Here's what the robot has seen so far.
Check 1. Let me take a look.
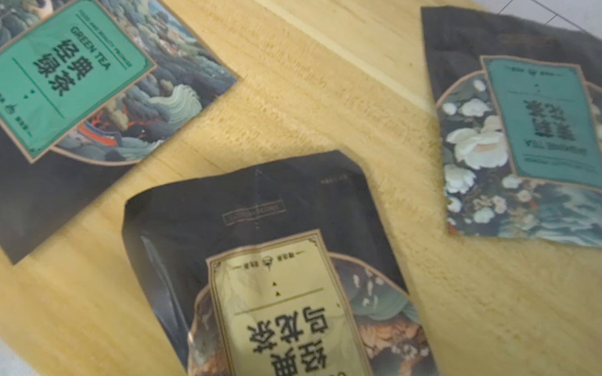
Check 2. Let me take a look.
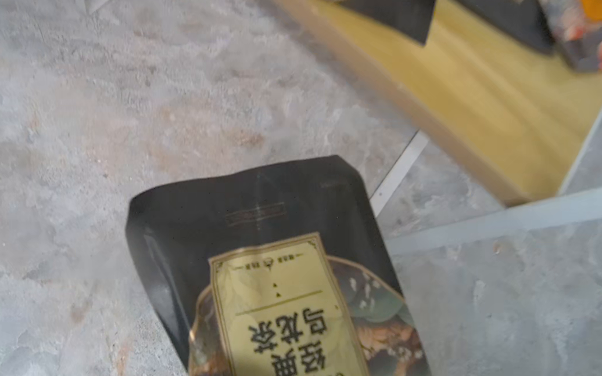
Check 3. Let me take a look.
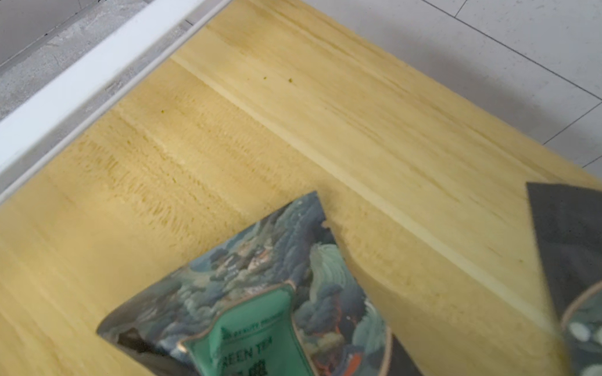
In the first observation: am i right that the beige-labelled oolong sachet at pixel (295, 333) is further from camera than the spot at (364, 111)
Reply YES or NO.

NO

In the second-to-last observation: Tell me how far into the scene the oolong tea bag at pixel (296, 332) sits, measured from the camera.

11.9 cm

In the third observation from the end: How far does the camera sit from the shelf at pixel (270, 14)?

14.9 cm

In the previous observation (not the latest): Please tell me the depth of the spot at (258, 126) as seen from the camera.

33.0 cm

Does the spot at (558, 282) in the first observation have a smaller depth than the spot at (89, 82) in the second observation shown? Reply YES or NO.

YES

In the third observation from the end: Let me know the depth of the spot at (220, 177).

12.5 cm

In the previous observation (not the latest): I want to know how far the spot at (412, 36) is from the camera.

18.8 cm

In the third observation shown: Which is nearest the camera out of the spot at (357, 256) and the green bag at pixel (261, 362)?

the green bag at pixel (261, 362)

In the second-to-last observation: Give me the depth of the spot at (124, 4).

31.5 cm

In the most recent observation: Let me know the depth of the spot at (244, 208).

12.3 cm

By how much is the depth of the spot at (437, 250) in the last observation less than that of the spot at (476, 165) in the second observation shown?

5.0 cm

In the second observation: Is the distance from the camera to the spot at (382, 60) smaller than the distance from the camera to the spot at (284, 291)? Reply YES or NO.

NO

